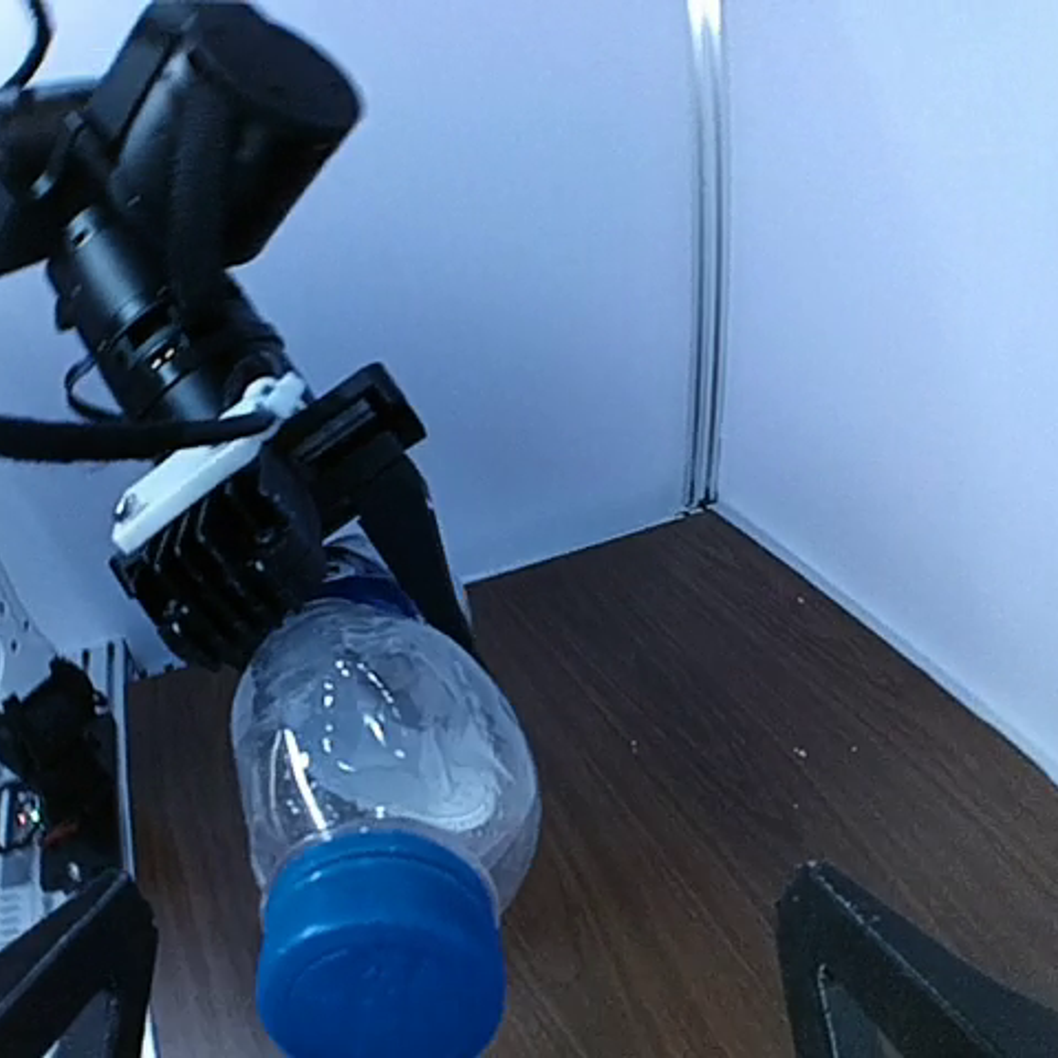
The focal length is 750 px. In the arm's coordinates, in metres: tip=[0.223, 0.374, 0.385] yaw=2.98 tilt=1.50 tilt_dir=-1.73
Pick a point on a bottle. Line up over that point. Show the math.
Bottle: at (389, 783)
Spot straight below the gripper: (468, 924)
Error right in the image ≈ -0.010 m
Error up in the image ≈ 0.020 m
Image right, in the arm's axes = (cos(yaw), sin(yaw)) = (cos(2.98), sin(2.98)) = (-0.987, 0.161)
Image up, in the arm's axes = (-sin(yaw), cos(yaw)) = (-0.161, -0.987)
Move = error right × image right + error up × image up = -0.010 × (-0.987, 0.161) + 0.020 × (-0.161, -0.987) = (0.007, -0.021) m
New position = tip + move = (0.223, 0.374) + (0.007, -0.021) = (0.230, 0.353) m
Distance to move = √(0.007² + (-0.021)²) = 0.022 m
Already lined up (within 0.02 m)? 0.022 ≥ 0.02, so no
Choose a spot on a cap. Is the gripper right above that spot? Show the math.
Cap: at (384, 953)
Spot straight below the gripper: (468, 924)
Error right in the image ≈ -0.008 m
Error up in the image ≈ -0.014 m
Image right, in the arm's axes = (cos(yaw), sin(yaw)) = (cos(2.98), sin(2.98)) = (-0.987, 0.161)
Image up, in the arm's axes = (-sin(yaw), cos(yaw)) = (-0.161, -0.987)
Move = error right × image right + error up × image up = -0.008 × (-0.987, 0.161) + (-0.014) × (-0.161, -0.987) = (0.010, 0.013) m
New position = tip + move = (0.223, 0.374) + (0.010, 0.013) = (0.233, 0.387) m
Distance to move = √(0.010² + 0.013²) = 0.016 m
Lined up (within 0.02 m)? 0.016 < 0.02, so yes
